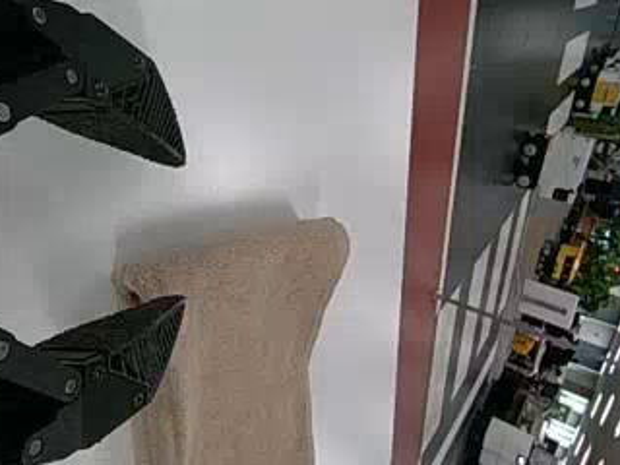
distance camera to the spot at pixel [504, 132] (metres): 4.0
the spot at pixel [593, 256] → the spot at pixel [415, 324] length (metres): 8.8
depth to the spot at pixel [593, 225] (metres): 11.8
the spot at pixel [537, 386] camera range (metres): 9.4
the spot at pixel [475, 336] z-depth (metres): 5.7
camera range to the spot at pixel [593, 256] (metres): 9.7
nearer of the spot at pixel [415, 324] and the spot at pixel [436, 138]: spot at pixel [436, 138]
